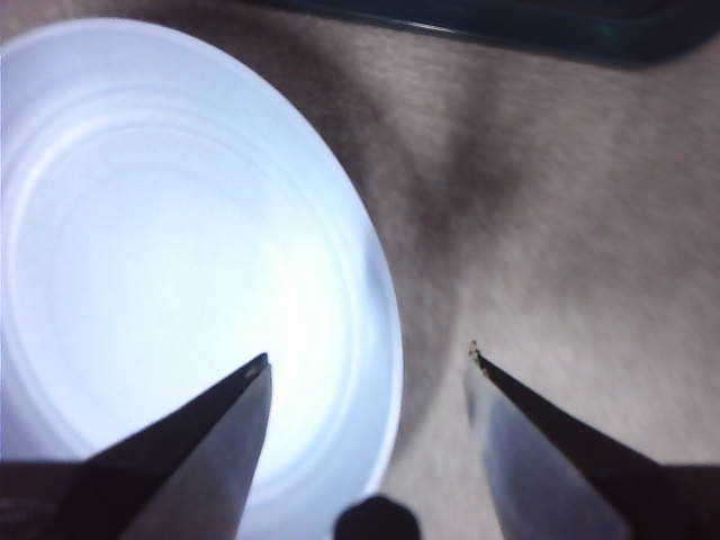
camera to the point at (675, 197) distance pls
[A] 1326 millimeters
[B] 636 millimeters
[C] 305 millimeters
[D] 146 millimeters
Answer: [D]
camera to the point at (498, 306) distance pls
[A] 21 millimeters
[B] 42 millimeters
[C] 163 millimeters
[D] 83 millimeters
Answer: [C]
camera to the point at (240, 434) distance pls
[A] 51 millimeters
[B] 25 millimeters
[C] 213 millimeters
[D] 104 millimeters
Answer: [D]
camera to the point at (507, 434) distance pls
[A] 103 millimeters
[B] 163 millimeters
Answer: [A]
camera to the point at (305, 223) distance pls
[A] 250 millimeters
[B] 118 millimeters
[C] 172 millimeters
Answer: [C]
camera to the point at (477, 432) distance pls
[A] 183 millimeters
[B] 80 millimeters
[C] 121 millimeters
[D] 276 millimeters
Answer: [C]
